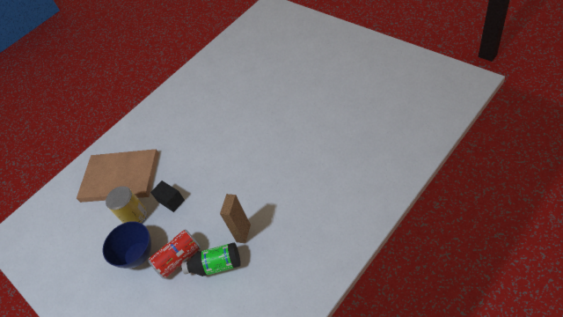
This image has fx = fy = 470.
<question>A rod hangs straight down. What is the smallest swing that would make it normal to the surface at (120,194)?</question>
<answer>0°</answer>
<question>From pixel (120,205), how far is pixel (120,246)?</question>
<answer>4.6 inches</answer>
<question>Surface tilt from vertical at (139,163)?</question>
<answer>90°</answer>
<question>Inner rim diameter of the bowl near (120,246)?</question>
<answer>4.8 inches</answer>
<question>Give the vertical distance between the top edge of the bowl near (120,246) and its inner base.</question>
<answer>2.6 inches</answer>
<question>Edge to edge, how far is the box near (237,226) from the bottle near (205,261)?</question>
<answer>0.7 inches</answer>
